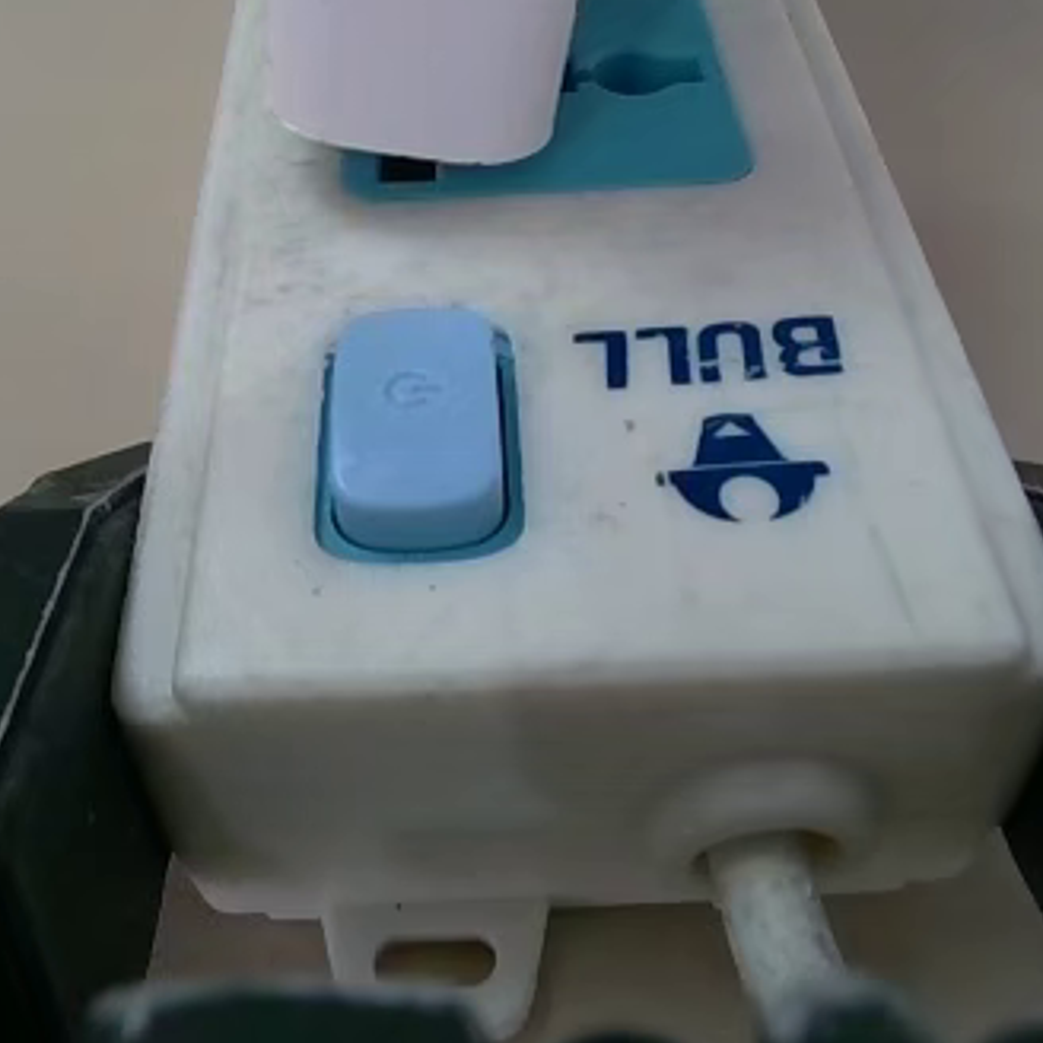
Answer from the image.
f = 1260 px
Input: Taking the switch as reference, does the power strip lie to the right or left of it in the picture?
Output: right
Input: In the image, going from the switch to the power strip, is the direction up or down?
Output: down
